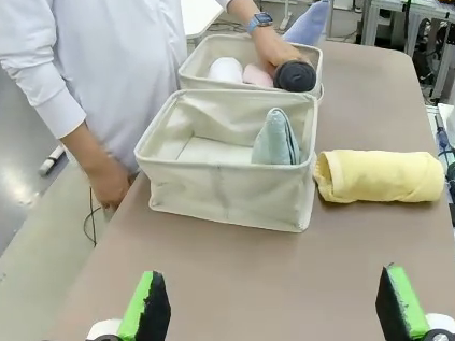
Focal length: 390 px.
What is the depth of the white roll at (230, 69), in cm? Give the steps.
True size ~ 7.5 cm
Endpoints: (211, 67), (242, 71)
Size in the image = sqrt((242 - 211)**2 + (71 - 67)**2) = 31 px
Depth = focal length * true size / size in the image = 390 * 7.5 / 31 = 94.4 cm
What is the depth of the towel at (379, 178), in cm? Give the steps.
True size ~ 8.8 cm
Endpoints: (379, 152), (379, 201)
Size in the image = 201 - 152 = 49 px
Depth = focal length * true size / size in the image = 390 * 8.8 / 49 = 70.0 cm
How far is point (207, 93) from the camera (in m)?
0.733
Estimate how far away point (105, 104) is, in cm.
72.4
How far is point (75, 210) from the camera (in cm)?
182.4
